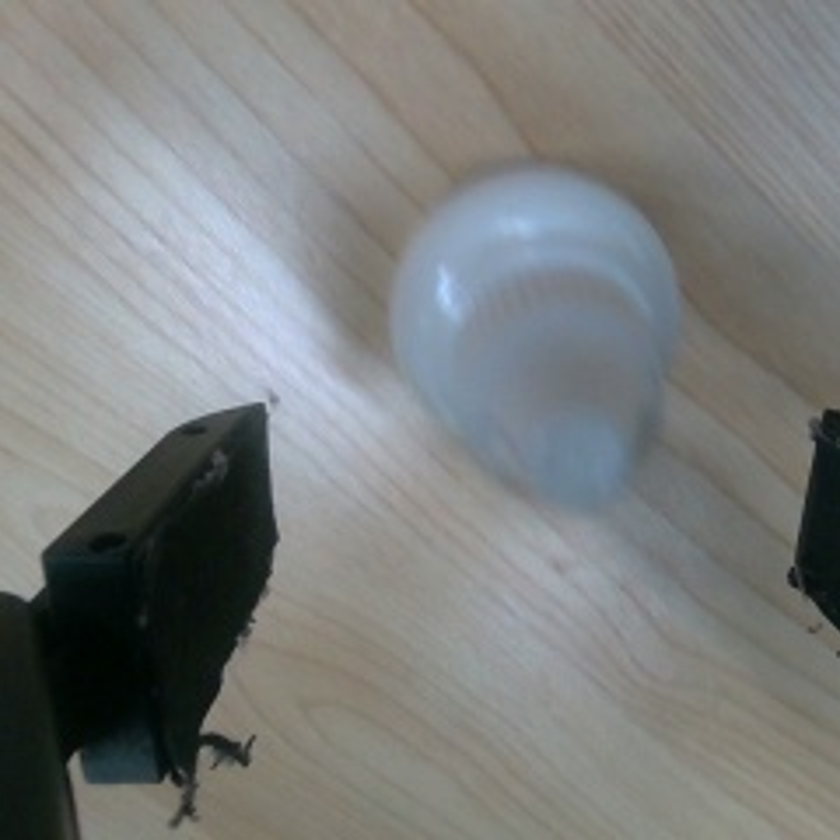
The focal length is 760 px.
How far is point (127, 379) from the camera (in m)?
0.132
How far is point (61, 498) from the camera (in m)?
0.141
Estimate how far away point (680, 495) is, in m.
0.137
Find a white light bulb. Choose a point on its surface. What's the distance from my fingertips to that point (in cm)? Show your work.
Where the fingertips would meet: pixel (520, 478), depth ~ 11.2 cm
White light bulb: pixel (533, 351), depth ~ 12.7 cm
Forward = object depth - fingertip depth = 12.7 - 11.2 = 1.5 cm
Right of the fingertips ~ 0.3 cm
Down from the fingertips ~ -2.0 cm
Distance = sqrt(forward**2 + right**2 + down**2) = sqrt(1.5**2 + 0.3**2 + (-2.0)**2) = 2.5 cm
